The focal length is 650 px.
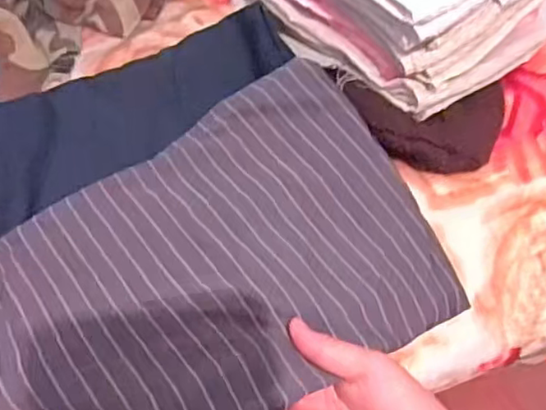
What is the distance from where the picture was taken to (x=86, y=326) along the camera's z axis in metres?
0.414

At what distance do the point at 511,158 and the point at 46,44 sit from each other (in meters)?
0.458

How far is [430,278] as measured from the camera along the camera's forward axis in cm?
45.2

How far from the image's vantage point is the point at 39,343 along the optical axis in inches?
16.26

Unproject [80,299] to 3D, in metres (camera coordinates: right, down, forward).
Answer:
(-0.129, 0.064, 0.434)

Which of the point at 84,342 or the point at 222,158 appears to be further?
the point at 222,158

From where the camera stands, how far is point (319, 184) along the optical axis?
1.579 feet

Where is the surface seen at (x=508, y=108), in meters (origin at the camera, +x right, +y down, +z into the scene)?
(0.205, -0.083, 0.562)

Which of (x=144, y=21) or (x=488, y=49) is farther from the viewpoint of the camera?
(x=144, y=21)

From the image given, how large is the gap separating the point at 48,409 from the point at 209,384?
0.097 meters

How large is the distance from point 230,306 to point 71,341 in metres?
0.102

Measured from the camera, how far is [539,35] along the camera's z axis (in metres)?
0.577

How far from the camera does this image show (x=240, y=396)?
1.194 feet

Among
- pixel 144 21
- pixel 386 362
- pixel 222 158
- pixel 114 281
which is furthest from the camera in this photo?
pixel 144 21

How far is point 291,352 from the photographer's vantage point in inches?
15.31

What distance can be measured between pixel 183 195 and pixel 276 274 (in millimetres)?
102

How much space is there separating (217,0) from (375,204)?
0.313 m

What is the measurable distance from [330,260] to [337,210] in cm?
4.5

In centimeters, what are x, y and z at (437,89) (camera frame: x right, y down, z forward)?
(13.1, -9.1, 51.8)

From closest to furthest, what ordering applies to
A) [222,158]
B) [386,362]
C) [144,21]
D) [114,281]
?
[386,362]
[114,281]
[222,158]
[144,21]

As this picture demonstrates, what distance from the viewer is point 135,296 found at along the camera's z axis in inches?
16.77

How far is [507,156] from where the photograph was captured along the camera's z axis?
1.772ft

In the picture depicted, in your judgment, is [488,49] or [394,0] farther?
[488,49]
